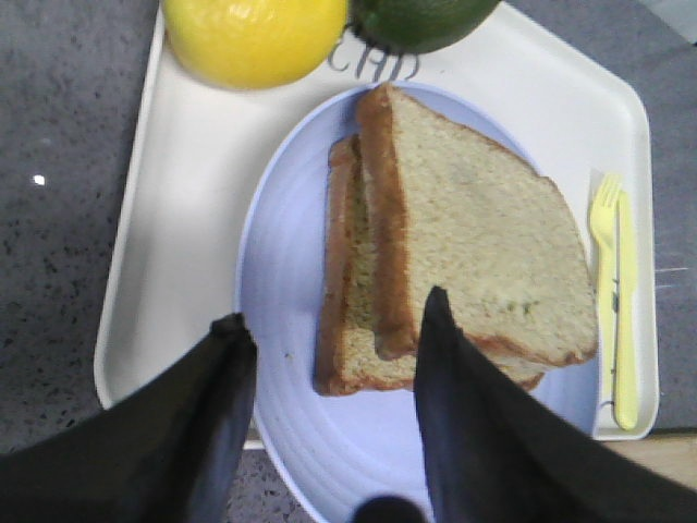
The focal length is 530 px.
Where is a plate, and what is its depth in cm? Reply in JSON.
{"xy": [344, 451], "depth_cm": 23.0}
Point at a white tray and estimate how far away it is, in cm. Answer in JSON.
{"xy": [207, 141], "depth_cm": 23.2}
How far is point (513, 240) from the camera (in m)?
0.24
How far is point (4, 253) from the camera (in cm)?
18.7
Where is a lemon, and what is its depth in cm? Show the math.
Location: (243, 44)
Opposite edges: (170, 44), (333, 44)
Size in the image = 333 − 170 = 163 px
Physical size ≈ 6.5 cm
Distance = focal length × physical size ÷ size in the image = 530 × 6.5 ÷ 163 = 21.1 cm
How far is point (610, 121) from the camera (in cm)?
42.3
